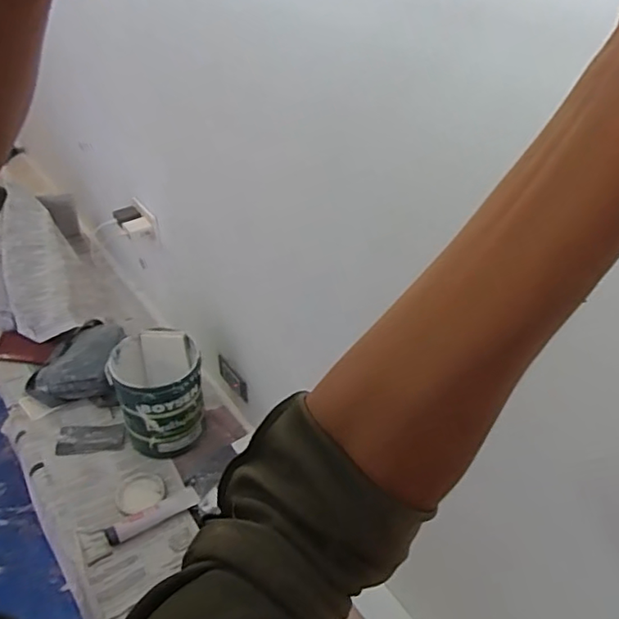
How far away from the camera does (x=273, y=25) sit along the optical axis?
1.239 metres

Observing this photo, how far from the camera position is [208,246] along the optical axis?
1.553 meters

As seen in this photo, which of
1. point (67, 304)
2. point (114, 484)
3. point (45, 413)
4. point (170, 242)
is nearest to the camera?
point (114, 484)

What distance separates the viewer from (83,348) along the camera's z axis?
132.3 cm

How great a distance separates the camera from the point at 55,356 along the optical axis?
1358 millimetres

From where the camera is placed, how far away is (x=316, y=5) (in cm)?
118.0

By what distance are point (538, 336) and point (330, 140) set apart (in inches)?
49.74

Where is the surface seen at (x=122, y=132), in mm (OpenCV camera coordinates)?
(-491, -466, 1494)

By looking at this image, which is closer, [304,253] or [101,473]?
[101,473]

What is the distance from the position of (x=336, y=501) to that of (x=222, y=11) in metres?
1.241

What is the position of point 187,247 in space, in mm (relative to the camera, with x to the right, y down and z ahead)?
(-335, -170, 1566)

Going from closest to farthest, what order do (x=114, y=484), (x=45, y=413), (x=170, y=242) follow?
(x=114, y=484) < (x=45, y=413) < (x=170, y=242)

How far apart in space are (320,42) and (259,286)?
626mm

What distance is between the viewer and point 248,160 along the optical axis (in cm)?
145.1

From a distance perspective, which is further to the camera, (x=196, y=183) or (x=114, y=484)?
(x=196, y=183)

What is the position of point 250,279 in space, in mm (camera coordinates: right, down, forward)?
(-162, -82, 1554)

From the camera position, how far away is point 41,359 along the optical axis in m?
1.379

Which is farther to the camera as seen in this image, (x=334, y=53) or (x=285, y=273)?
(x=285, y=273)

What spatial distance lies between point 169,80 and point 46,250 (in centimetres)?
53.9

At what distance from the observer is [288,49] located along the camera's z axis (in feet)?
4.183

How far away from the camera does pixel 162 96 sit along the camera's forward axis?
141.5 cm

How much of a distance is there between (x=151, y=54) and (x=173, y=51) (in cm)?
6.3

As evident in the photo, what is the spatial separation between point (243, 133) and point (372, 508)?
4.296 ft
